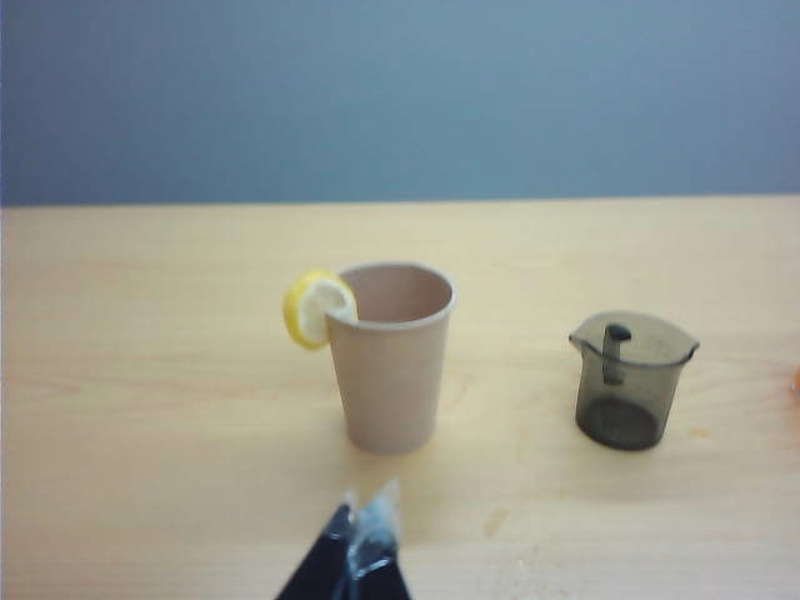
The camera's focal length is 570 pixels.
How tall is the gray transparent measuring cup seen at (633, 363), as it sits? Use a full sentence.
The gray transparent measuring cup seen at (633, 363) rises 6.1 cm from the work surface.
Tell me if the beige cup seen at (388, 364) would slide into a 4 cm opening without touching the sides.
no
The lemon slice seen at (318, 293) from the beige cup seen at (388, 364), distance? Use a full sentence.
The beige cup seen at (388, 364) lies at a distance from the lemon slice seen at (318, 293) of about 5.0 cm.
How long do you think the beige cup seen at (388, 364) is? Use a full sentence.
The length of the beige cup seen at (388, 364) is about 10.8 cm.
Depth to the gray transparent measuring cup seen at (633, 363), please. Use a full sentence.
The z-distance from the camera to the gray transparent measuring cup seen at (633, 363) is 29.5 cm.
